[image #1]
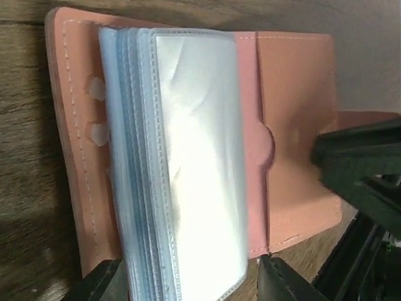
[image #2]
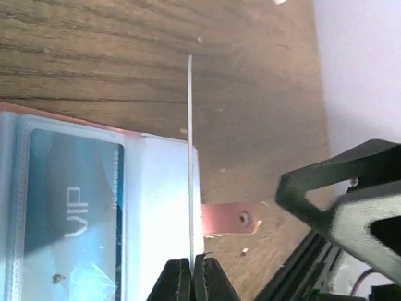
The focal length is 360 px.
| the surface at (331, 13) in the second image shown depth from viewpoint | 68 cm |
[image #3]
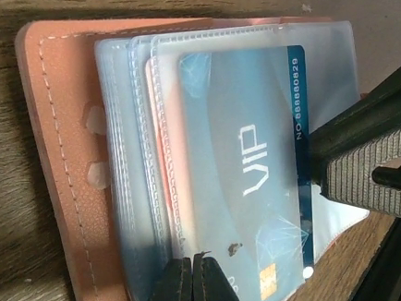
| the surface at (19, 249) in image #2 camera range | 13 cm |
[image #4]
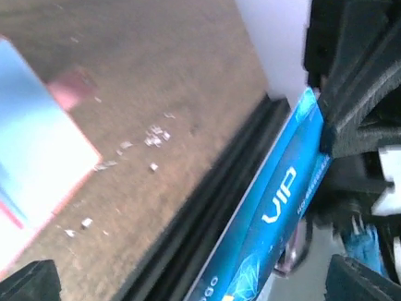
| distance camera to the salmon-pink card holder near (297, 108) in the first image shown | 17 cm |
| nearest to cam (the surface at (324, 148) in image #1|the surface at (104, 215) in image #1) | The surface at (104, 215) in image #1 |
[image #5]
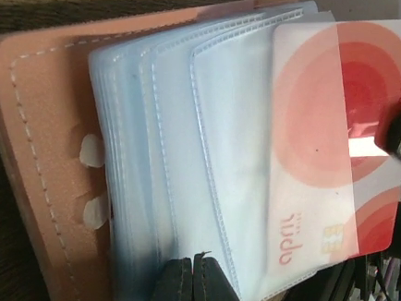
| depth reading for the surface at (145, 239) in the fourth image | 29 cm |
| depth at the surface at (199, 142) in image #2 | 26 cm |
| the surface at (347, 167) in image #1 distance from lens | 15 cm |
